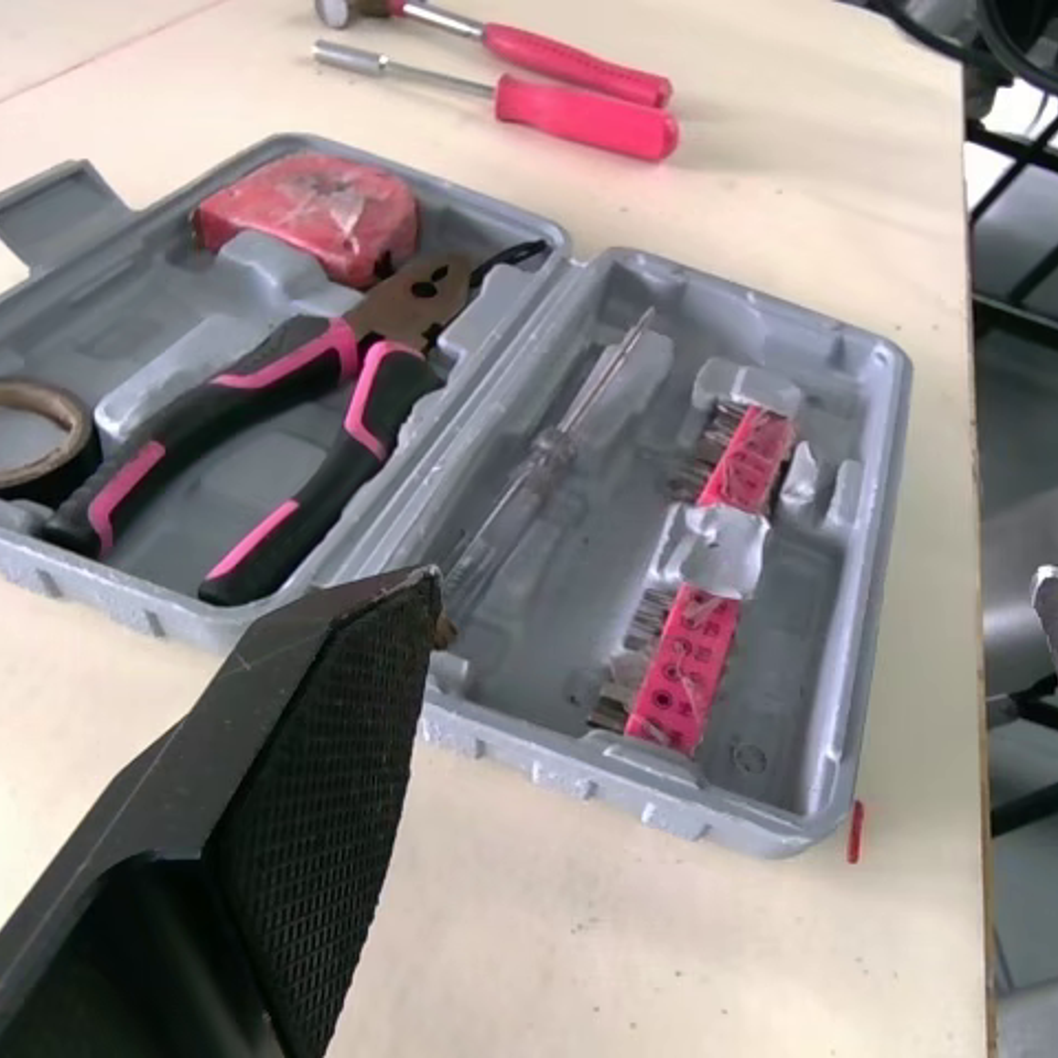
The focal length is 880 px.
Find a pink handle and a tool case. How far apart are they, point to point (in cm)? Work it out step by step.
Pink handle: pixel (594, 120), depth ≈ 39.2 cm
Tool case: pixel (126, 314), depth ≈ 24.5 cm
Difference in the image plane ≈ 17.1 cm
Depth difference = 39.2 - 24.5 = 14.7 cm
Straight-line distance = sqrt(difference in the image plane^2 + depth difference^2) = sqrt(17.1^2 + 14.7^2) = 22.5 cm
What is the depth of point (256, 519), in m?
0.21
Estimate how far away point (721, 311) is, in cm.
29.5
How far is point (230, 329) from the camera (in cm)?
23.5
